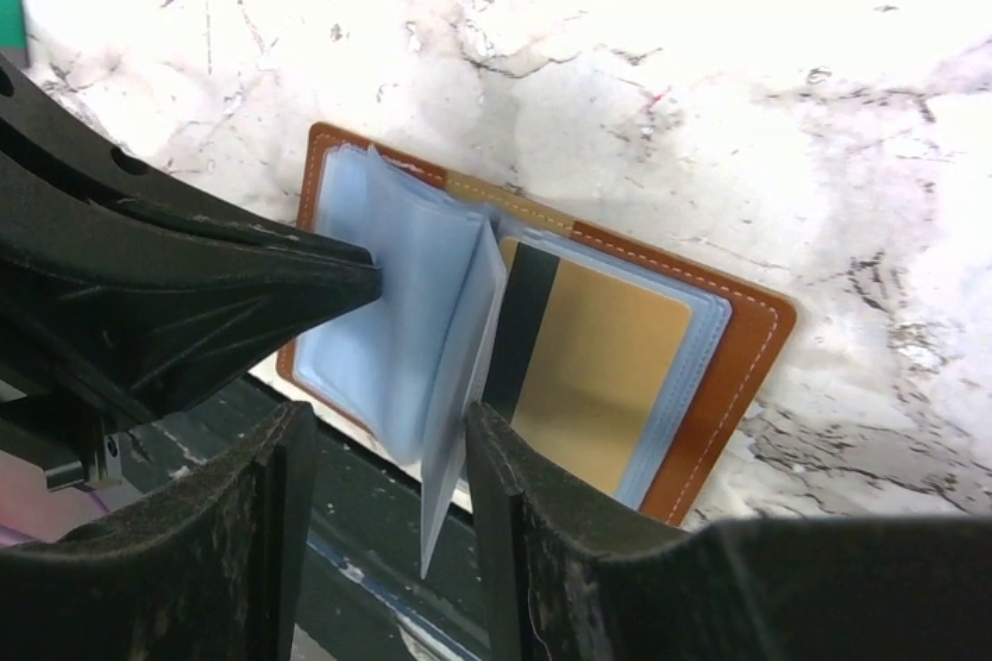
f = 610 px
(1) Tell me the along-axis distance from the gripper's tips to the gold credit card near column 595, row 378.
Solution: 2.2 cm.
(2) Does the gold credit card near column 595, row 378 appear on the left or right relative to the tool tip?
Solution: Right.
